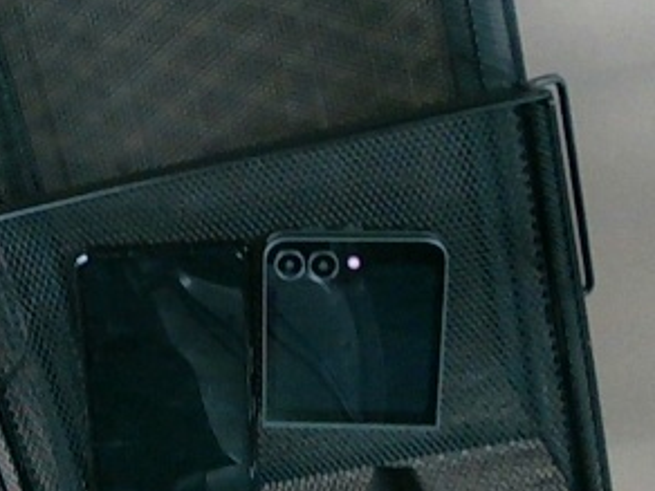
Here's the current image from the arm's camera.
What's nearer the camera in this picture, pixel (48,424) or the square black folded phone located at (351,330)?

The square black folded phone located at (351,330).

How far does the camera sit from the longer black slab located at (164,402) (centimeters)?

Roughly 36.5 centimetres.

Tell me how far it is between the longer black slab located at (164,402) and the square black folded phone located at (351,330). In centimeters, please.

Roughly 8.4 centimetres.

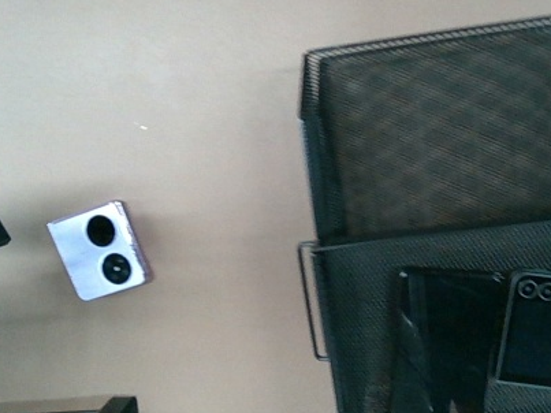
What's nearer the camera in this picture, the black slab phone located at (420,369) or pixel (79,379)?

The black slab phone located at (420,369).

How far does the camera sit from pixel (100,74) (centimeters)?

Roughly 52.1 centimetres.

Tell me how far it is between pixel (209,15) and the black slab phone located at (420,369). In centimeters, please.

Roughly 35.3 centimetres.

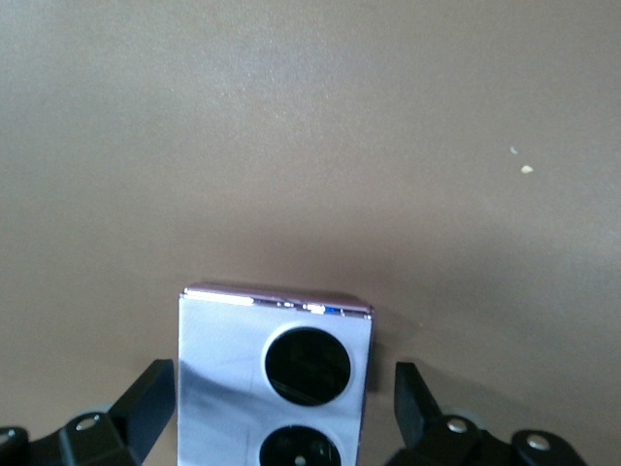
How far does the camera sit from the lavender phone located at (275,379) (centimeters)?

Roughly 14.1 centimetres.

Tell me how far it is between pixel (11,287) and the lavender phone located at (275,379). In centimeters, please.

Roughly 12.8 centimetres.

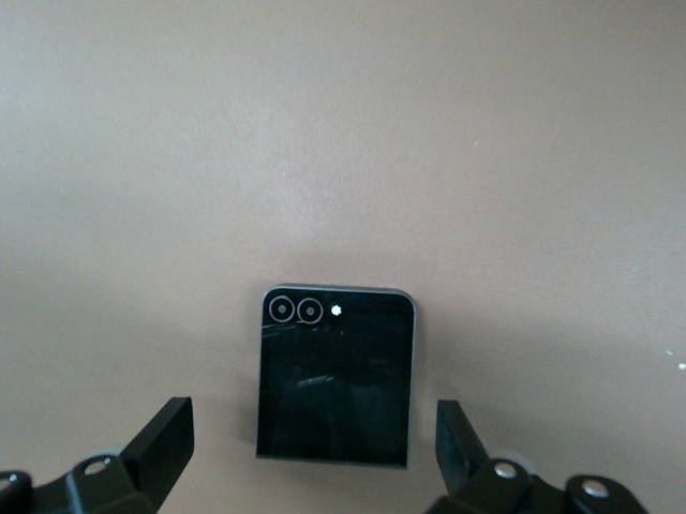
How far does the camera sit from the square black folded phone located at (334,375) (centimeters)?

Roughly 19.7 centimetres.

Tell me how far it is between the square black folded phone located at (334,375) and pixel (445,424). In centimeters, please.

Roughly 7.4 centimetres.

